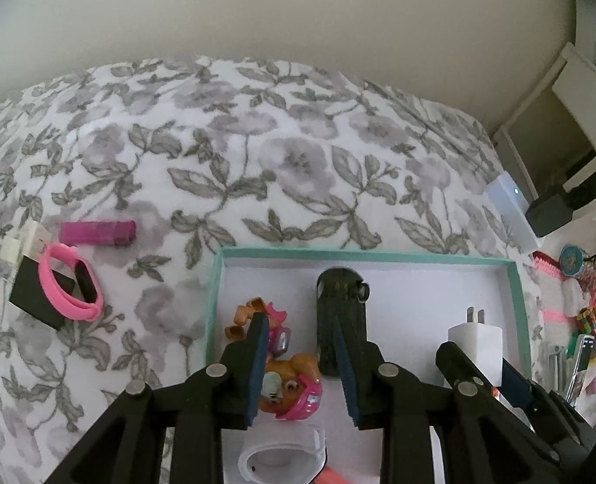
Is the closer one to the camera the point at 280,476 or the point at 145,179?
the point at 280,476

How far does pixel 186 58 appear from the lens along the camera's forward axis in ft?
1.007

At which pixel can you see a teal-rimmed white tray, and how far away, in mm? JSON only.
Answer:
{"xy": [431, 259], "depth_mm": 205}

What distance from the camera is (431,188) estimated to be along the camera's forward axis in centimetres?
27.4

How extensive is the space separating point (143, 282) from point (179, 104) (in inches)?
8.15

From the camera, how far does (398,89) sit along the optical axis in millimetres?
396

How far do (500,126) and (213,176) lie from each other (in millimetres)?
582

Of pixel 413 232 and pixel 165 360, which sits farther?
pixel 413 232

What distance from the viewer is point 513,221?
278 millimetres

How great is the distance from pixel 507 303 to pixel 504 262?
1.95 inches

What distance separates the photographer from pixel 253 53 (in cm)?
34.5

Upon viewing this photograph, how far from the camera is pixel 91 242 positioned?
0.586 feet

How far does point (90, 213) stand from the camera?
19.0cm

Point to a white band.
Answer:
[282, 463]

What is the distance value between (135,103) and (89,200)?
144 millimetres

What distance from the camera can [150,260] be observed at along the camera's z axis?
18.8cm

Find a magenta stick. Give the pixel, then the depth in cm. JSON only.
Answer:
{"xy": [97, 231], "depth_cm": 17.9}

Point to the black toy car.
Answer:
[340, 314]

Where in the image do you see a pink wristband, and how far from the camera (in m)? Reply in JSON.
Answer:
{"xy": [71, 281], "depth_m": 0.147}

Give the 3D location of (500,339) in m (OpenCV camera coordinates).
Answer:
(0.140, 0.066, 0.138)

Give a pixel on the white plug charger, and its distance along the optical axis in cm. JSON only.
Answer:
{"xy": [474, 341], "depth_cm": 13.5}

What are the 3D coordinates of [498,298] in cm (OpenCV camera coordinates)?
(22.1, 6.0, 23.2)

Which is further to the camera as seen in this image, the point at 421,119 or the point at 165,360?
the point at 421,119
